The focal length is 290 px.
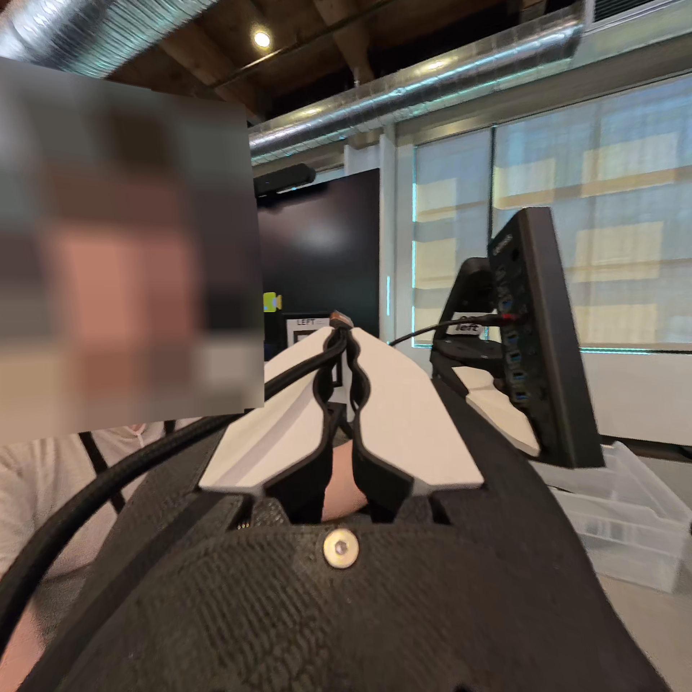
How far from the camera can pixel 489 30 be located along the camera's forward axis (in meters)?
2.283

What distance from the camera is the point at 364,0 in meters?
2.203

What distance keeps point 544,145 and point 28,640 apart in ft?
11.743

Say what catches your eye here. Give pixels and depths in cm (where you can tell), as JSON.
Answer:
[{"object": "black braided cable", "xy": [292, 374]}, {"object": "clear plastic box", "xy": [617, 505]}, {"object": "hub", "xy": [543, 337], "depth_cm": 17.8}]

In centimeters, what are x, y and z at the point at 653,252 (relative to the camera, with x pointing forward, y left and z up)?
(225.3, -238.8, 72.6)

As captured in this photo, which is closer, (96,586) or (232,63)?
(96,586)

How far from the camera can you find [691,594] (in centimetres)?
32.8

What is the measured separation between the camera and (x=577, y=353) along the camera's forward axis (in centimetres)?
17.4

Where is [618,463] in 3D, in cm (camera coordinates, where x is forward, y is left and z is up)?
(48.1, -45.1, -19.4)

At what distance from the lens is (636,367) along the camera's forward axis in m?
2.305

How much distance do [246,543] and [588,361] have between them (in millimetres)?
3141

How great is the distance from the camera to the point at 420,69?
7.019ft

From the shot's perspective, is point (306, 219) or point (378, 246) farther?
point (306, 219)

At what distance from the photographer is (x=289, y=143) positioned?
2730 mm

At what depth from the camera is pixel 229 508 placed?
0.060 metres

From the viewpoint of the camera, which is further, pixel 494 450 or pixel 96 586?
pixel 494 450

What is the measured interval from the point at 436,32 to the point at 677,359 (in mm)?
3254

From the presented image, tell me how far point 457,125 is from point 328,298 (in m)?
2.299
